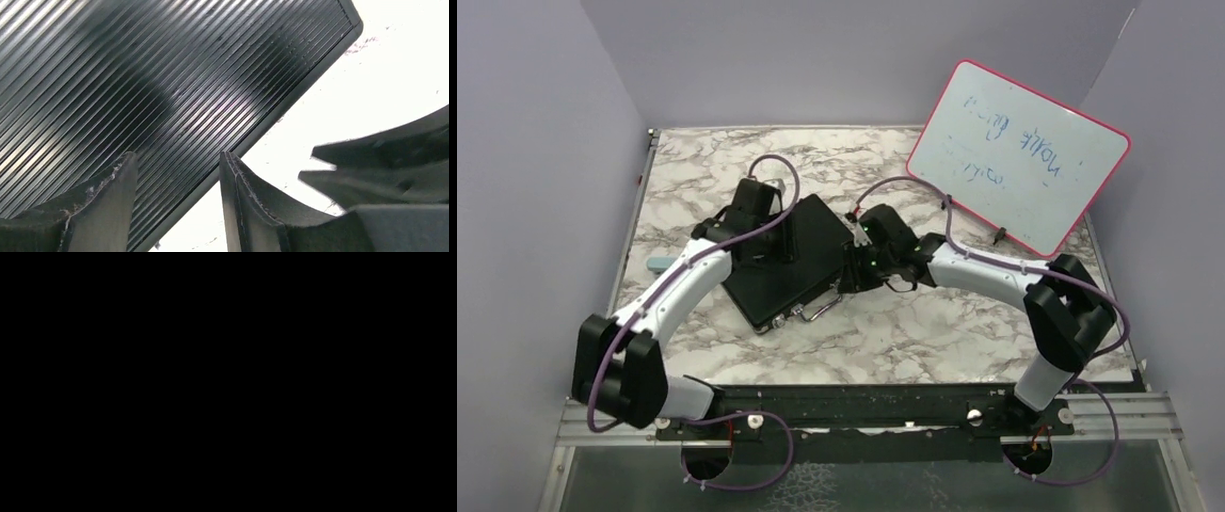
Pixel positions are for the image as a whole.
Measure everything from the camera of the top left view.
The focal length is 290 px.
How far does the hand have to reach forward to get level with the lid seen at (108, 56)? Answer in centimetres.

About 5.9 centimetres.

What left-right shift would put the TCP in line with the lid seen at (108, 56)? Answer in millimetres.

43 millimetres to the left.

